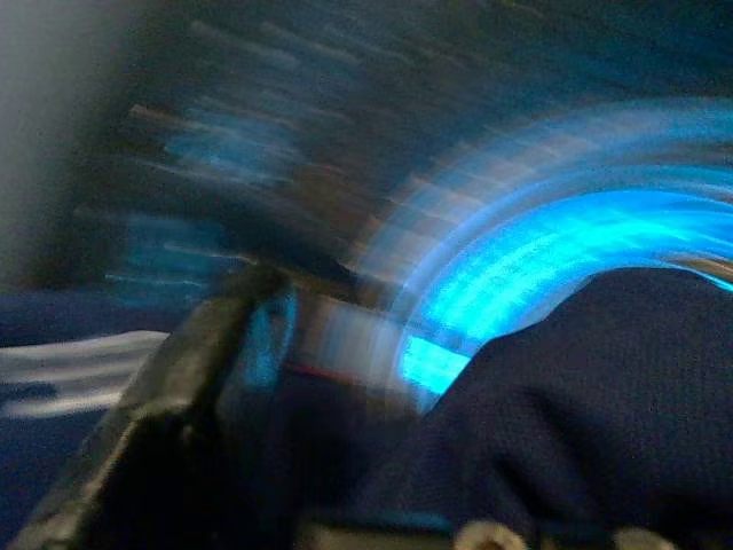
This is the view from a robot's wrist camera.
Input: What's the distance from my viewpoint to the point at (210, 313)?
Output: 2.6 in
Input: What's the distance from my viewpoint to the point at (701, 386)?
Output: 2.7 in
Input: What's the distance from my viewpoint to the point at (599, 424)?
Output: 2.8 in
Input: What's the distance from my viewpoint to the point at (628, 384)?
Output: 2.8 in
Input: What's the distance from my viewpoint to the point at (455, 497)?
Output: 3.0 in
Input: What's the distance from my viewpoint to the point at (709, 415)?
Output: 2.6 in
